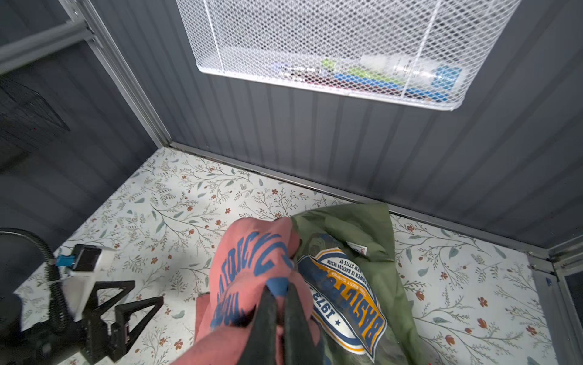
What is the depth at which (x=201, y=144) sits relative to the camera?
764 mm

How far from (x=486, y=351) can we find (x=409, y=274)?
15.2cm

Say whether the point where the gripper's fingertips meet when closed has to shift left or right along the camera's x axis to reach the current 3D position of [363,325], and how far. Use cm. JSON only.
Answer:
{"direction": "right", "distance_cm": 11.7}

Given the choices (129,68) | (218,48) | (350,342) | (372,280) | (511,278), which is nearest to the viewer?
(350,342)

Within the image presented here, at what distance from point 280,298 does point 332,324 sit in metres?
0.26

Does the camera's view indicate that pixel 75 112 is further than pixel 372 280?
Yes

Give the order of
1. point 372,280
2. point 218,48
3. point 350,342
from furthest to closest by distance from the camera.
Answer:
point 372,280, point 218,48, point 350,342

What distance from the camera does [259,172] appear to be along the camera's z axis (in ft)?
2.20

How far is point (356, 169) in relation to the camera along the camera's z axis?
542 mm

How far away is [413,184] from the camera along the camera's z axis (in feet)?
1.65

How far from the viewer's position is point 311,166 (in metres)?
0.61

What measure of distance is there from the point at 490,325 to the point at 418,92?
17.79 inches

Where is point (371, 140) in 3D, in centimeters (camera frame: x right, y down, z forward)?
(20.6, -7.9, 46.5)

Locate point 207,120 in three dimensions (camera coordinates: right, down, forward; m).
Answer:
(-0.234, -0.170, 0.653)

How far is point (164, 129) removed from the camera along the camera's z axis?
790 millimetres

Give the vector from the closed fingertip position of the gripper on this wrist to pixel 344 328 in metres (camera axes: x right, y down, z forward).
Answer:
(0.087, 0.141, 0.183)

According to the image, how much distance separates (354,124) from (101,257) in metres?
0.51

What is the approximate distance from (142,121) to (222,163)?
329 millimetres

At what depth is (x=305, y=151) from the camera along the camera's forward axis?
1.885 ft

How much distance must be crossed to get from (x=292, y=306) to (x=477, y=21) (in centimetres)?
28.0

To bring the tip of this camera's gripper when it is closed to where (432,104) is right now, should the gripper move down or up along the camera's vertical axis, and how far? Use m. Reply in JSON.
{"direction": "up", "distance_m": 0.132}

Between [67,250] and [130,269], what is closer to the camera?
[130,269]

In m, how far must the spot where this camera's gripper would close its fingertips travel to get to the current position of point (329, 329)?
0.24

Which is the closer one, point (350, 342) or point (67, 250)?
point (350, 342)

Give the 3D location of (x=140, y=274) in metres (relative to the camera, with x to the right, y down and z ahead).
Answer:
(-0.344, 0.222, 0.503)

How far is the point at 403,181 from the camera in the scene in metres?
0.51

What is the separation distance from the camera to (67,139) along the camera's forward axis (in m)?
0.56
